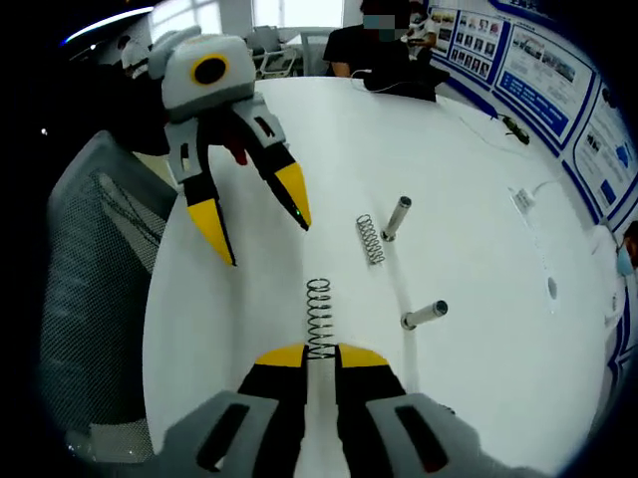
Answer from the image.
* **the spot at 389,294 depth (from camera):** 0.187 m
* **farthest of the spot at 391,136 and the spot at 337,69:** the spot at 337,69
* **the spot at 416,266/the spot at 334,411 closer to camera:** the spot at 334,411
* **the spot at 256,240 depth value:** 0.210 m
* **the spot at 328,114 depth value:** 0.348 m
